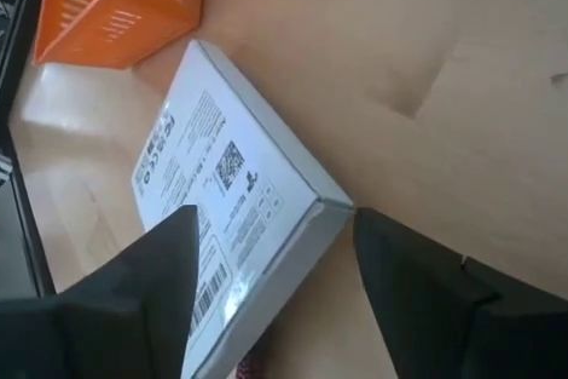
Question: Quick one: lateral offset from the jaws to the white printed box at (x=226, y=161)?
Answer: left: 0.8 in

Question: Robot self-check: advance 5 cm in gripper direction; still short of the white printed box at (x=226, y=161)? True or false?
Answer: false

